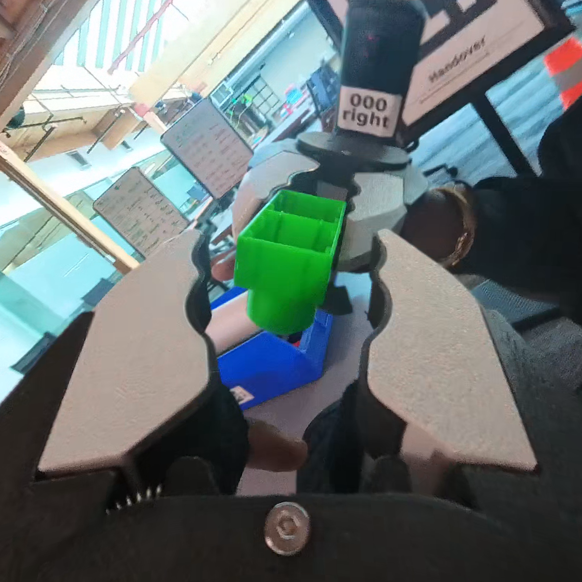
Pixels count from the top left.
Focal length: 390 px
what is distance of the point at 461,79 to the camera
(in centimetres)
51.3
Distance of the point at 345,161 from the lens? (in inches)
8.8
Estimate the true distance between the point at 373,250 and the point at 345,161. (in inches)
4.9
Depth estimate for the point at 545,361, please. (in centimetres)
107.2
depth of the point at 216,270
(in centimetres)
22.2
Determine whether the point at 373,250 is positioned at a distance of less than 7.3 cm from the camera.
Nope
